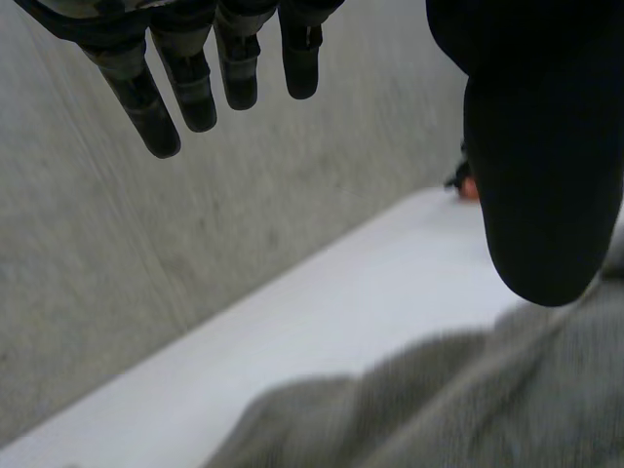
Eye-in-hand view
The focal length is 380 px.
The distance from the camera to the spot at (362, 433) comes out to 265mm.
The straight-line distance between the spot at (19, 18) and the spot at (249, 254) is 460mm.
Straight-line distance, the spot at (24, 61) to the spot at (159, 221): 269mm.
The spot at (19, 18) is at a depth of 501mm.
